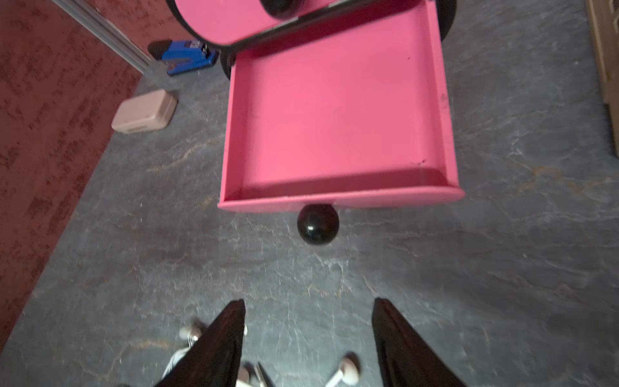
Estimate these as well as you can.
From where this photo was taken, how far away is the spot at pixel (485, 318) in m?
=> 0.158 metres.
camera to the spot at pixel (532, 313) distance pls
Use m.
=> 0.150 metres.
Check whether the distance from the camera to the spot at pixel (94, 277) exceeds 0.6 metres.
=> No.
